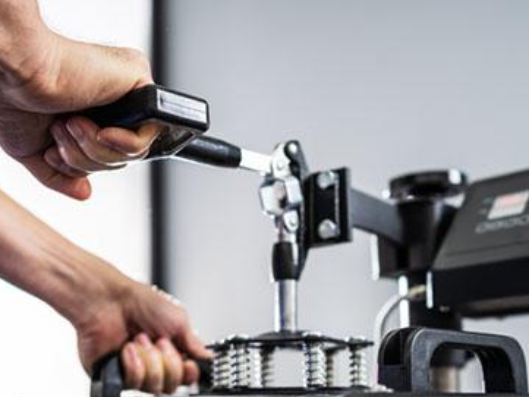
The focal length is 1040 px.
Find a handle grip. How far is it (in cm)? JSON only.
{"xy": [431, 342], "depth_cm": 74.0}
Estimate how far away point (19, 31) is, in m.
0.759
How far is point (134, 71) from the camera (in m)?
0.840
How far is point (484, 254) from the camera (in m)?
1.077
